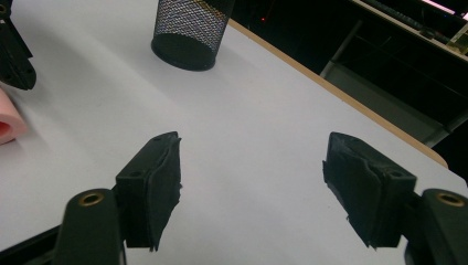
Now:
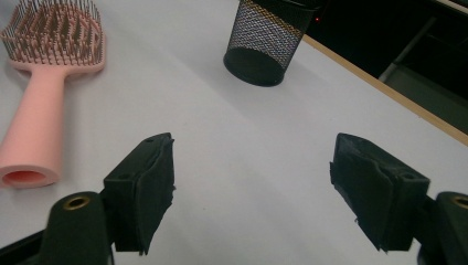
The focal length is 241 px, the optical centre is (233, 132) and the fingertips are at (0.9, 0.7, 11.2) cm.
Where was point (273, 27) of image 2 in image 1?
[199, 12]
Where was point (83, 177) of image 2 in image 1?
out of view
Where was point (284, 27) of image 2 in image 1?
[210, 12]
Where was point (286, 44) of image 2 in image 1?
[214, 30]
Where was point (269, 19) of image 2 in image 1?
[195, 4]
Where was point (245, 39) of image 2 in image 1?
[172, 24]
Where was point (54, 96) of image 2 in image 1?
out of view
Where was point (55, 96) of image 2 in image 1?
out of view
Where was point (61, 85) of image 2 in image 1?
out of view
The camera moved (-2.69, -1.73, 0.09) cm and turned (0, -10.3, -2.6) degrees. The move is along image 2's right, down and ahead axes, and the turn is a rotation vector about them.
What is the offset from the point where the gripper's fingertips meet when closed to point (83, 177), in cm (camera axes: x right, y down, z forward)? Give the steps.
In image 1: out of view, so can't triangulate
Depth by eye ≈ 15.7 cm
Right of the camera = (x - centre x) · depth / focal length = (83 - 233) · 15.7 / 241 = -9.8 cm
Down from the camera = (y - centre y) · depth / focal length = (177 - 132) · 15.7 / 241 = 2.9 cm
From the fingertips = (right, down, depth) - fingertips = (-9.8, 2.9, 15.7) - (0.9, 0.7, 11.2) = (-10.7, 2.2, 4.5) cm
If I closed now, would that point be between the fingertips? no
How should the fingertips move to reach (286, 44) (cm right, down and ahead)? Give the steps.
In image 1: (214, 30)
Lens distortion: small
Without the rotation = (214, 30) rotated by (0, 10.3, 2.6) degrees = (262, 30)
Disparity in x = 262 - 286 = -24 px
Pixels from centre = 262 - 233 = 29 px
Depth = (focal length · move right - pixels from centre · move ahead) / disparity = (241 · (-2.69) - 29 · 0.09) / (-24) = (-648.29 - 2.61) / (-24) = -650.9 / (-24) = 27.1 cm
Right of the camera = (x - centre x) · depth / focal length = (286 - 233) · 27.1 / 241 = 6.0 cm
Down from the camera = (y - centre y) · depth / focal length = (44 - 132) · 27.1 / 241 = -9.9 cm
From the fingertips = (right, down, depth) - fingertips = (6.0, -9.9, 27.1) - (0.9, 0.7, 11.2) = (5.1, -10.6, 15.9) cm
If I closed now, would that point be between the fingertips? no
